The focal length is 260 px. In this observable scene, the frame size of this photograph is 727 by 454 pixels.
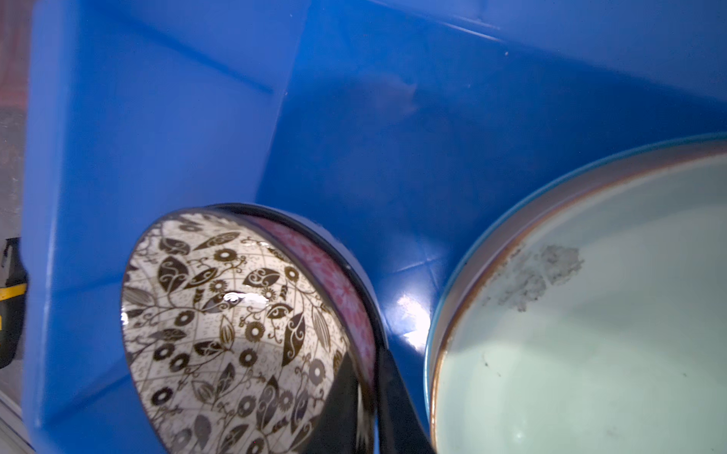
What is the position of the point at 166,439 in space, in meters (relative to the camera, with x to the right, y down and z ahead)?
(-0.087, 0.088, 0.118)

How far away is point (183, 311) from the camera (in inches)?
4.89

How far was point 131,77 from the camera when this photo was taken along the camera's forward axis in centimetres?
8.8

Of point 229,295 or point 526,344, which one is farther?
point 229,295

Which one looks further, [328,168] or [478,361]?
[328,168]

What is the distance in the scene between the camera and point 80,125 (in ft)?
0.272

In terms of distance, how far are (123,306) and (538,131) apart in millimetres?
200

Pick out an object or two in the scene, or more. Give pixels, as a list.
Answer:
- pink bowl (344,290)

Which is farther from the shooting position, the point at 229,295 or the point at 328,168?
the point at 328,168

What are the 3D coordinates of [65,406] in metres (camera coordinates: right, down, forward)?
(-0.132, 0.074, 0.118)

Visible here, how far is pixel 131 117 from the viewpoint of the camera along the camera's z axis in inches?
3.66

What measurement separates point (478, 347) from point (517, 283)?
30 millimetres

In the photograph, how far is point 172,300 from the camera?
0.394 ft

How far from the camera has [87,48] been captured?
0.252 ft

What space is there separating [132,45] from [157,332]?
10.9cm

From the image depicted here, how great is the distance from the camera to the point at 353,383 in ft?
0.229

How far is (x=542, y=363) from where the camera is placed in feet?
0.350

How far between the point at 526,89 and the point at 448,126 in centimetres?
3.6
